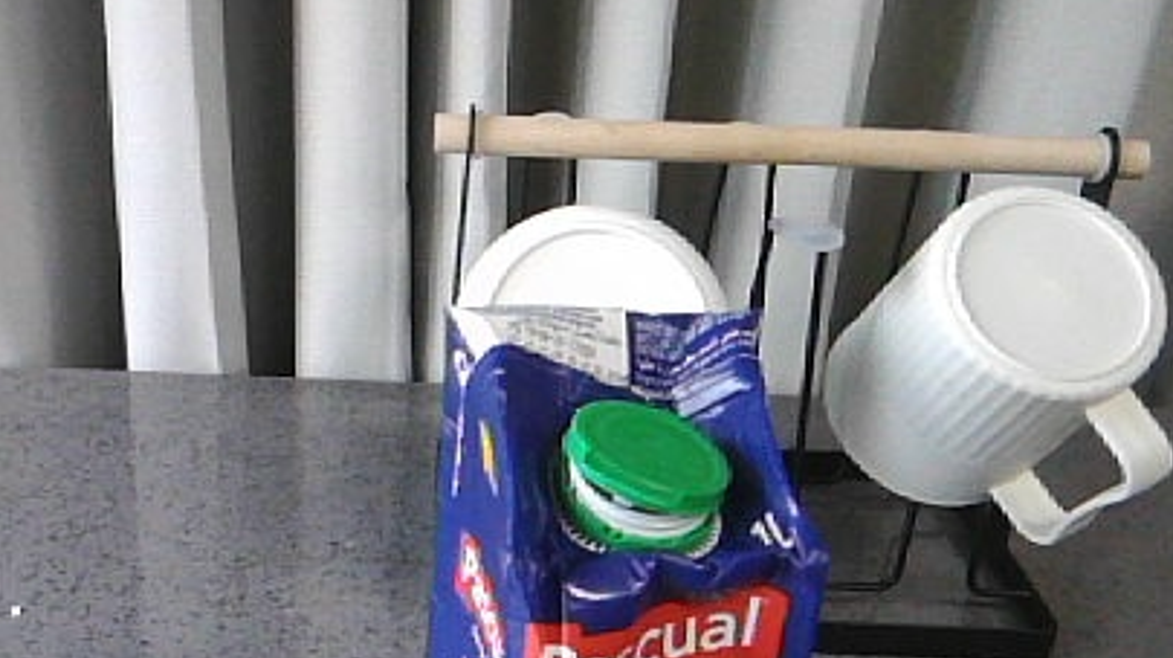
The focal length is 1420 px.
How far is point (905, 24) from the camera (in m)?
0.642
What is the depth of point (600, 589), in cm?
23.7
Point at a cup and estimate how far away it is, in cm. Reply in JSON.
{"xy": [1012, 337], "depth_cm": 43.6}
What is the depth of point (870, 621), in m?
0.514
